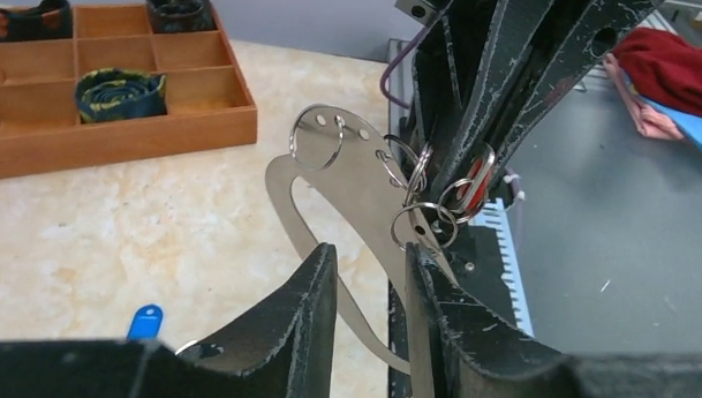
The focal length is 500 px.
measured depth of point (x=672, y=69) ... 26.7 inches.
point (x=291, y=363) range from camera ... 3.2 inches.
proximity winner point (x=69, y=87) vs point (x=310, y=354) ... Point (x=310, y=354).
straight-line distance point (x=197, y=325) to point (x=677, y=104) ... 27.1 inches.
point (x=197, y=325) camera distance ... 16.1 inches.
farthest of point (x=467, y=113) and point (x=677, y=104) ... Point (x=677, y=104).
